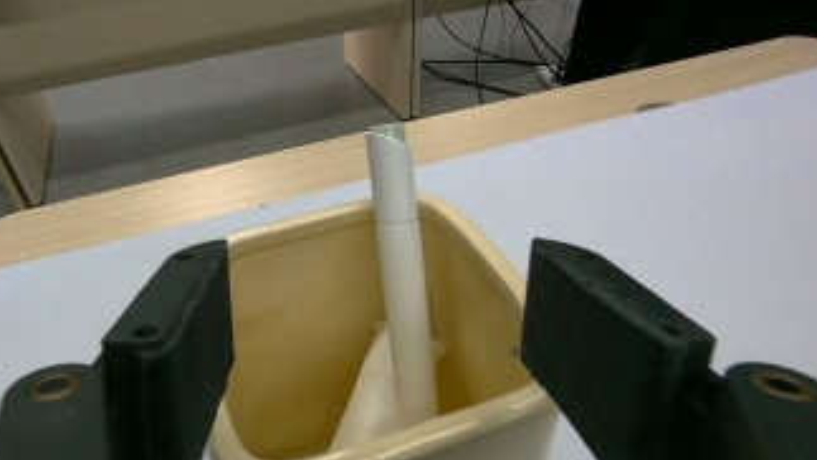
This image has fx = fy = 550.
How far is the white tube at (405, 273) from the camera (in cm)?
16.5
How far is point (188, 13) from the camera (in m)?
1.439
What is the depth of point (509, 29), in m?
2.096
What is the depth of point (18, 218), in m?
0.415
